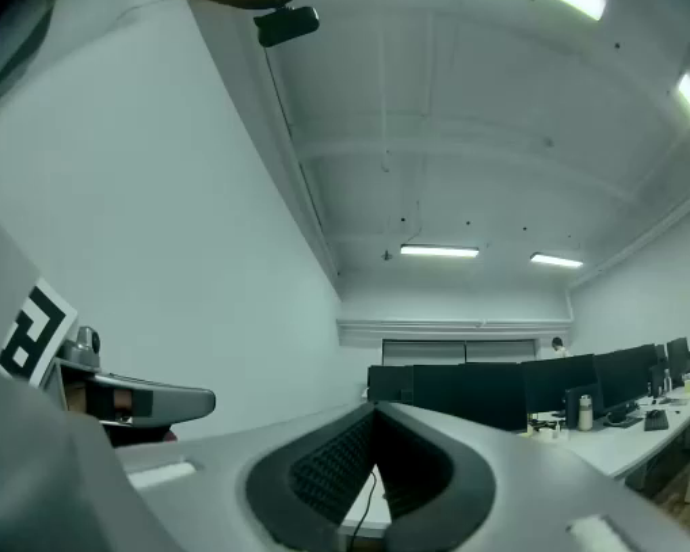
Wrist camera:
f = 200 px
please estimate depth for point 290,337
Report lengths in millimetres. roughly 1938 mm
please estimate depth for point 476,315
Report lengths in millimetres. roughly 3442 mm
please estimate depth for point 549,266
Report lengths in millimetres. roughly 3152 mm
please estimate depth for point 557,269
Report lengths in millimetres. roughly 3156 mm
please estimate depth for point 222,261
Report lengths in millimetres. roughly 1123 mm
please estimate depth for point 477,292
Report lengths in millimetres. roughly 3639 mm
